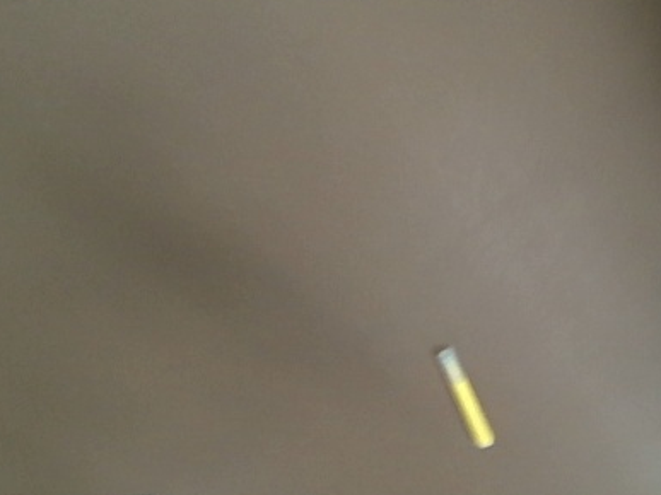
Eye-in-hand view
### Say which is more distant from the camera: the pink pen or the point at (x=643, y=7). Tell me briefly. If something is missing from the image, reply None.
None

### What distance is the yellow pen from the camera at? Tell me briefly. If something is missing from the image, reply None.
Looking through the camera, the yellow pen is about 63.9 centimetres away.

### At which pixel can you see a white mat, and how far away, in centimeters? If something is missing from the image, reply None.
None

